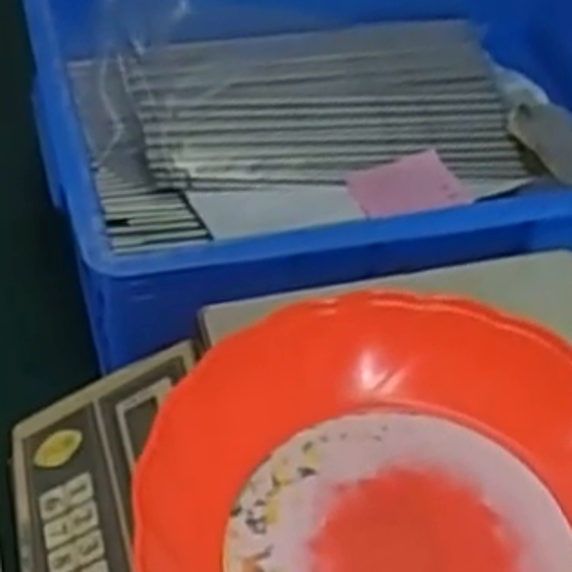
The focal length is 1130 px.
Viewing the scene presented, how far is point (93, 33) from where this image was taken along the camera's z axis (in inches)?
29.12

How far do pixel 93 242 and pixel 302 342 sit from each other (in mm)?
142

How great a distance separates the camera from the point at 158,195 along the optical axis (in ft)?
2.333

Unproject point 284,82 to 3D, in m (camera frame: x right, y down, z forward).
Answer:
(-0.001, -0.136, 0.750)

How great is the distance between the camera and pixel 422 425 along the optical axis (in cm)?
49.5

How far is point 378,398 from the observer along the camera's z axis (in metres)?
0.495

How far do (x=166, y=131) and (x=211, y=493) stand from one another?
319 millimetres

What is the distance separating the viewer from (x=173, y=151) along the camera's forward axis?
0.711m

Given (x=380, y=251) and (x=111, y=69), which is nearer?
(x=380, y=251)

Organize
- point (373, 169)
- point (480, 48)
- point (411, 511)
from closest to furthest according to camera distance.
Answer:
point (411, 511) → point (373, 169) → point (480, 48)

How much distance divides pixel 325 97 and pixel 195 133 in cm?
9.3

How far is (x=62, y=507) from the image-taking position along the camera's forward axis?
536 mm

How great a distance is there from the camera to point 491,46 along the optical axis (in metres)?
0.826

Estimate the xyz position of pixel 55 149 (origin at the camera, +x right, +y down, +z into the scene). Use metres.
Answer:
(-0.128, -0.076, 0.633)

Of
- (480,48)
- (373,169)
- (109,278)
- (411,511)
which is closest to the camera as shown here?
(411,511)

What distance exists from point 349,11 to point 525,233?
0.820 feet

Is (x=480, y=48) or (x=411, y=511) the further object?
(x=480, y=48)

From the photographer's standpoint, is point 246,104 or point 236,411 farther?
point 246,104

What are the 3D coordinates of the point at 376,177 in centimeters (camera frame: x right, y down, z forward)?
(5.8, -7.0, 71.7)

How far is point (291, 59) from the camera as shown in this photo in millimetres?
762

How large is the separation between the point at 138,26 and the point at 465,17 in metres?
0.238

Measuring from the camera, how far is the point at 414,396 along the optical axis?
495 mm

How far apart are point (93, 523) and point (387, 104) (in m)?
0.353
